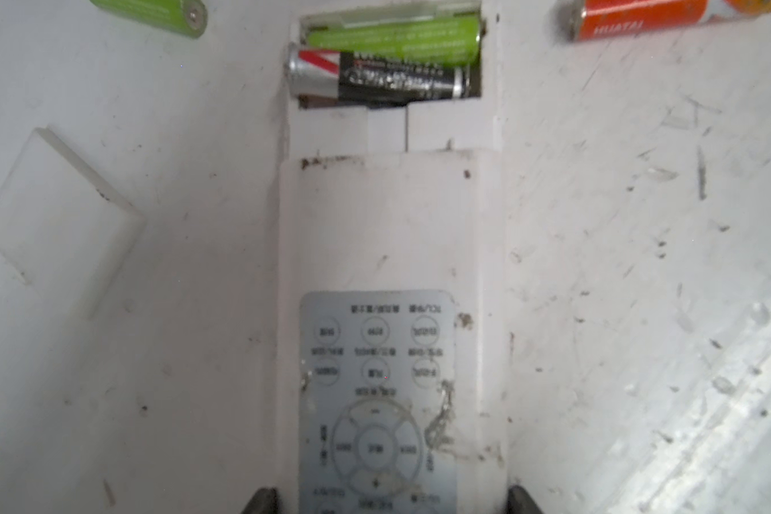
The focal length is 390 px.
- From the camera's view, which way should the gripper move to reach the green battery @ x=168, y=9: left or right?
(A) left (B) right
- A
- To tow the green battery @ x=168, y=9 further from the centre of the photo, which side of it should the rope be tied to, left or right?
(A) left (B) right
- A
